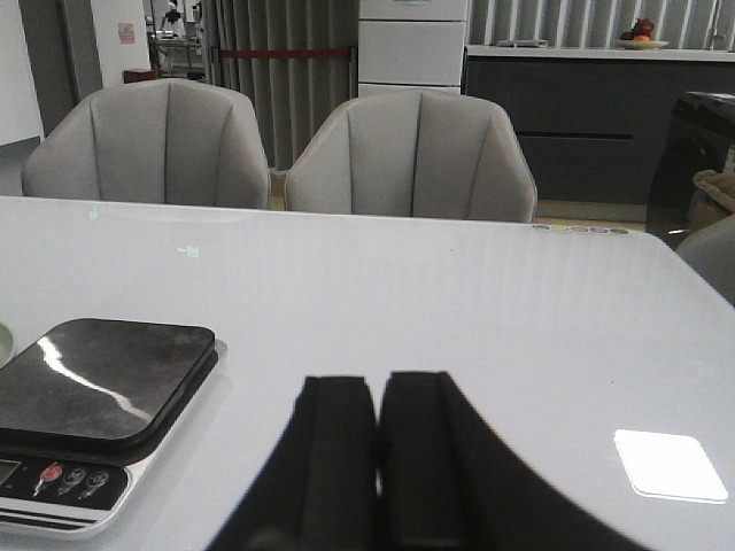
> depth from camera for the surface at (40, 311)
About 0.577m.
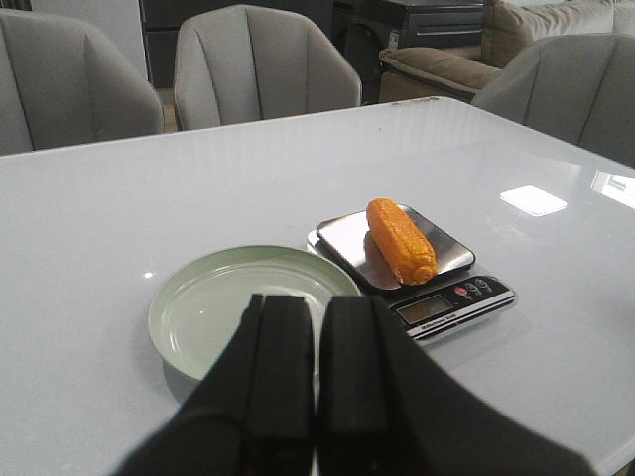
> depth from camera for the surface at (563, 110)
About 1.128m.
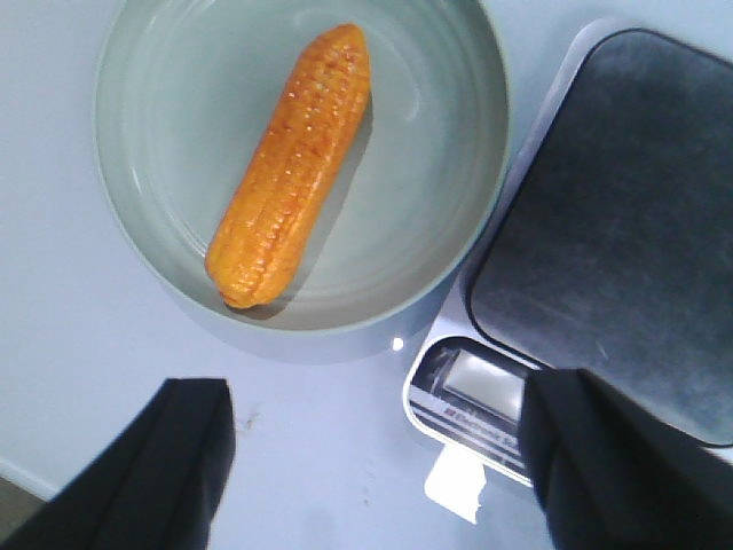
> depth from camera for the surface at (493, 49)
About 0.247m.
